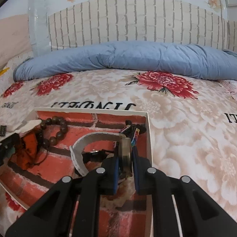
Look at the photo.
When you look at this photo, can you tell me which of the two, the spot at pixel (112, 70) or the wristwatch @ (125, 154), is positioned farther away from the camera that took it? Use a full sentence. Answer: Measured from the camera, the farther of the spot at pixel (112, 70) and the wristwatch @ (125, 154) is the spot at pixel (112, 70).
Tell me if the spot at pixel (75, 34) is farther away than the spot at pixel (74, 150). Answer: yes
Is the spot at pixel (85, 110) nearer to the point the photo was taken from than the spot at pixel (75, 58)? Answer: yes
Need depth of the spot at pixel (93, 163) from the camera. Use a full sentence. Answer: The distance between the lens and the spot at pixel (93, 163) is 17.9cm.
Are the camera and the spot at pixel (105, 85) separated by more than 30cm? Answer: yes
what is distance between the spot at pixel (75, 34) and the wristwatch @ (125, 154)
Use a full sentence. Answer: The spot at pixel (75, 34) and the wristwatch @ (125, 154) are 116.9cm apart.
